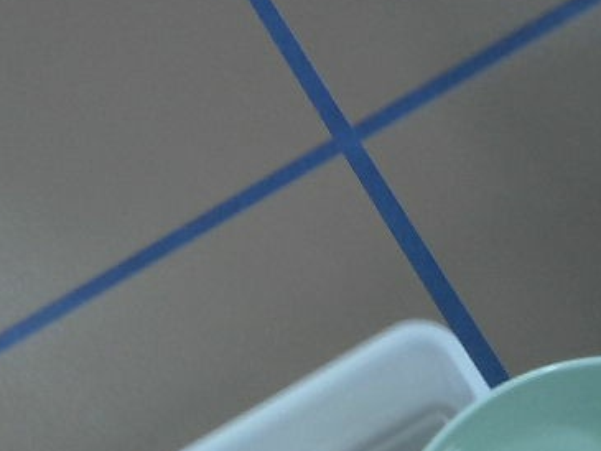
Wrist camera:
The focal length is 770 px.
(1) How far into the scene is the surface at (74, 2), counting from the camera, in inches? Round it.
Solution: Approximately 18 inches.
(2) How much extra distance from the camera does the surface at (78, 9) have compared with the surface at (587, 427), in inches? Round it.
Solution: Approximately 10 inches.
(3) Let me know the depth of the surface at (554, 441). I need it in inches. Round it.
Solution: Approximately 8 inches.
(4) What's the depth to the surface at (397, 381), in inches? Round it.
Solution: Approximately 13 inches.
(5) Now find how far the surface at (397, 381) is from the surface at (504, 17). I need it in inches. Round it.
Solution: Approximately 7 inches.
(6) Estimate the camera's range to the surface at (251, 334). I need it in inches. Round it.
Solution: Approximately 15 inches.
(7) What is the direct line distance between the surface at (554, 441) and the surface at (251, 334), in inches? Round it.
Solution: Approximately 7 inches.
